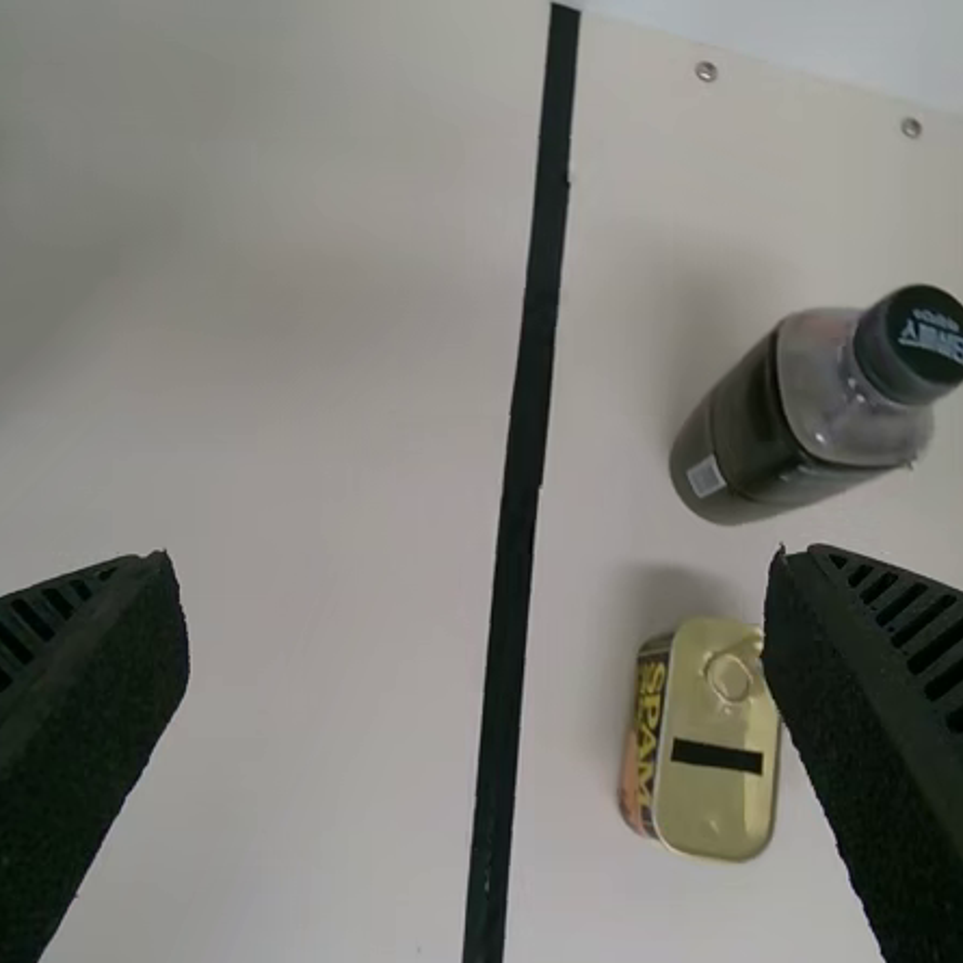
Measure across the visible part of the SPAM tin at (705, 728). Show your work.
Physical size ~ 9.9 cm
Opposite edges: (691, 856), (717, 619)
Size in pixels = sqrt((717 - 691)**2 + (856 - 619)**2) = 238 px
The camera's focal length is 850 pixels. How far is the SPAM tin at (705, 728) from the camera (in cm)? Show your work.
Distance = focal length * physical size / size in pixels = 850 * 9.9 / 238 = 35.4 cm
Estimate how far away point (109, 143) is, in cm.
40.8
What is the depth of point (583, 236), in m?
0.46
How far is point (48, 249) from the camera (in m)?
0.39
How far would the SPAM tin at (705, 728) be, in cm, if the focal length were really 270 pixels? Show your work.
Distance = focal length * physical size / size in pixels = 270 * 9.9 / 238 = 11.2 cm
